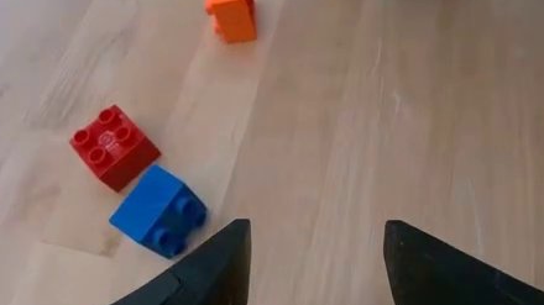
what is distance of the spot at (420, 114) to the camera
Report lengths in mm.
roughly 202 mm
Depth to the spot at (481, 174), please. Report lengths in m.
roughly 0.181 m
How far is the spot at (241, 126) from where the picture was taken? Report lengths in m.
roughly 0.218 m
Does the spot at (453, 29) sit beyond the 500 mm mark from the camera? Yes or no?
no
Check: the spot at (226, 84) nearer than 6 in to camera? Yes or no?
no
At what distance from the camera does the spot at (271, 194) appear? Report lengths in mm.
roughly 196 mm
